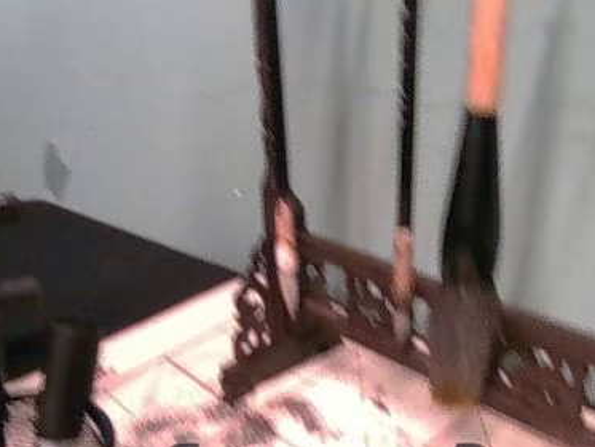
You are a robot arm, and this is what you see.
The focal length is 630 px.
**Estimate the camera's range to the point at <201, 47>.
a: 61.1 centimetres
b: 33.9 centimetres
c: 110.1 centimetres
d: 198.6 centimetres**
a

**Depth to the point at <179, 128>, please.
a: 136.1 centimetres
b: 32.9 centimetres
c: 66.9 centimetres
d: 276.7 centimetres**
c

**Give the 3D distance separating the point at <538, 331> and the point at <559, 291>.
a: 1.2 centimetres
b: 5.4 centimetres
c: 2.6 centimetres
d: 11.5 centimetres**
b

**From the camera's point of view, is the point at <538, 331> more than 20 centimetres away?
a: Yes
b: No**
a

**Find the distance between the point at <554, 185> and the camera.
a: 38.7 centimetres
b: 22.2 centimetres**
a

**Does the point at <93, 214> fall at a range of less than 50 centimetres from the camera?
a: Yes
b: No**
b

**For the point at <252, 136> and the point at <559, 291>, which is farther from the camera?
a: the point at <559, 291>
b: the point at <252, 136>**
b

